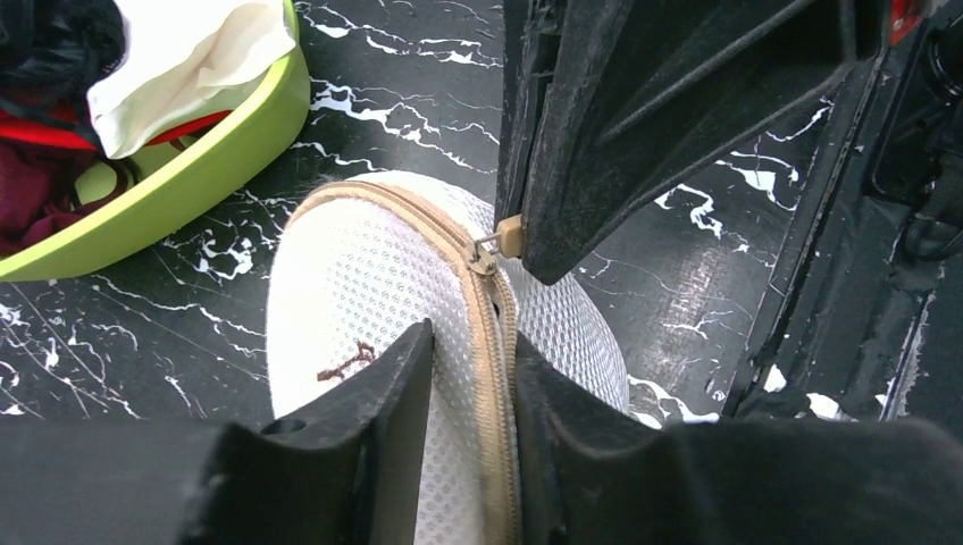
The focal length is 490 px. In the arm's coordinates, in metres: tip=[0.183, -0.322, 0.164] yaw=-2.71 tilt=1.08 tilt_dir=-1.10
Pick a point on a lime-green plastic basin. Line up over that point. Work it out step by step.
Lime-green plastic basin: at (178, 192)
Where the gripper would land: (466, 339)
Offset right in the image ≈ -0.178 m
Offset up in the image ≈ 0.094 m
Image right, in the arm's axes = (cos(yaw), sin(yaw)) = (cos(-2.71), sin(-2.71)) = (-0.908, -0.418)
Image up, in the arm's axes = (-sin(yaw), cos(yaw)) = (0.418, -0.908)
Move = offset right * image right + offset up * image up = -0.178 * (-0.908, -0.418) + 0.094 * (0.418, -0.908) = (0.201, -0.011) m
Target = tip + move = (0.183, -0.322) + (0.201, -0.011) = (0.384, -0.333) m
Distance to move = sqrt(0.201^2 + (-0.011)^2) = 0.201 m
Lined up before the move (within 0.02 m)? 0.201 >= 0.02, so no
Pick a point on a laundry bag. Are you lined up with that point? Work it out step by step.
Laundry bag: at (383, 266)
Where the gripper would land: (466, 339)
Offset right in the image ≈ -0.023 m
Offset up in the image ≈ 0.020 m
Image right, in the arm's axes = (cos(yaw), sin(yaw)) = (cos(-2.71), sin(-2.71)) = (-0.908, -0.418)
Image up, in the arm's axes = (-sin(yaw), cos(yaw)) = (0.418, -0.908)
Move = offset right * image right + offset up * image up = -0.023 * (-0.908, -0.418) + 0.020 * (0.418, -0.908) = (0.029, -0.009) m
Target = tip + move = (0.183, -0.322) + (0.029, -0.009) = (0.212, -0.331) m
Distance to move = sqrt(0.029^2 + (-0.009)^2) = 0.030 m
Lined up (within 0.02 m)? 0.030 >= 0.02, so no
